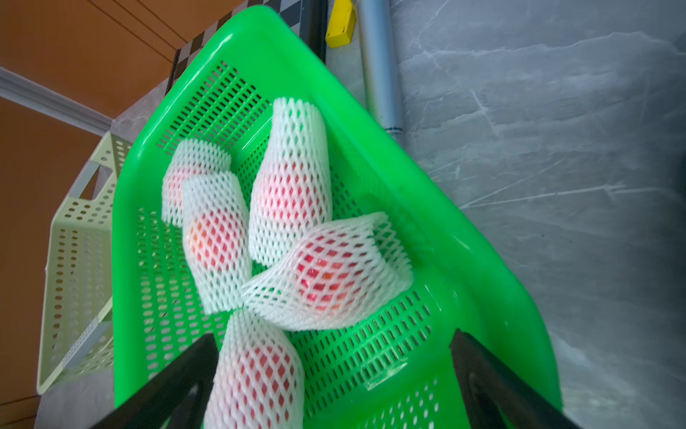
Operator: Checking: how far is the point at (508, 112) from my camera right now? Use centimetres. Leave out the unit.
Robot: 19.0
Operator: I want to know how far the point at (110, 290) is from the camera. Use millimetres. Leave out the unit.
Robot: 420
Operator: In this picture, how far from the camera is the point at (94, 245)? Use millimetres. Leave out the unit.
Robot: 451
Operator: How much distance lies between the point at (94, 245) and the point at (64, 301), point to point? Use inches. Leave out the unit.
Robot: 4.6
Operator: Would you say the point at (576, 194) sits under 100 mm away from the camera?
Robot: Nope.
